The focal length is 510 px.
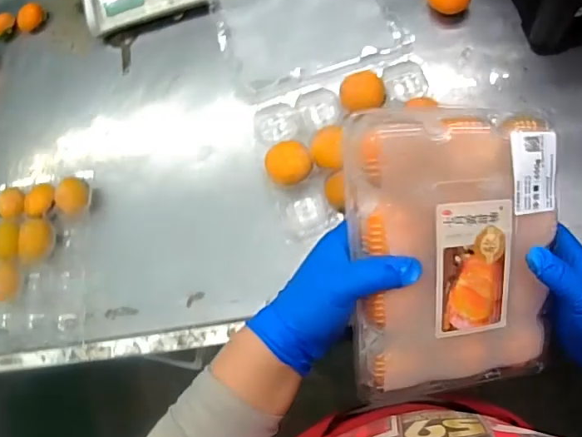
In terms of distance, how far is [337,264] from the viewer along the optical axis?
35.5cm

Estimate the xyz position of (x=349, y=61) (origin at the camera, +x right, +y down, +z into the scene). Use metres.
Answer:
(0.068, -0.190, 0.594)

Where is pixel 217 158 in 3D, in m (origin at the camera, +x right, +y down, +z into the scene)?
(-0.088, -0.073, 0.606)

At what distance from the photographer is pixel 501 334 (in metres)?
0.37

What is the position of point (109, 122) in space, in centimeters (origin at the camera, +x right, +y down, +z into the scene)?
(-24.1, -13.4, 65.2)

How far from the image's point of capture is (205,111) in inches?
24.55

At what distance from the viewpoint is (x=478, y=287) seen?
35.1cm

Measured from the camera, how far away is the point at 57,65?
2.257ft

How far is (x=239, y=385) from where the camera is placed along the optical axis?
34.8 centimetres

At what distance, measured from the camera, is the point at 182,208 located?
1.990ft

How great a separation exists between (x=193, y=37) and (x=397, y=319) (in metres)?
0.48

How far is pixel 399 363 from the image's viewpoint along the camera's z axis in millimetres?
365

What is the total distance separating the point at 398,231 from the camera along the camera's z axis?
33.8 cm
